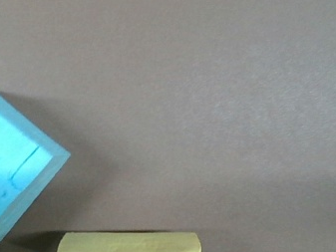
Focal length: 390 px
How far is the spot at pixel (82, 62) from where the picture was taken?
22.0 cm.
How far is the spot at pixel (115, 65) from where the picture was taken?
22.3 cm.
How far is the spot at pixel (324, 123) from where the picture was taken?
23.5 cm.
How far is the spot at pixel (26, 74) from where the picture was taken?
21.6 cm.
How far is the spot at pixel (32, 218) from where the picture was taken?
21.1 cm.
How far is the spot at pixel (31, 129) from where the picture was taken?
18.9 cm.
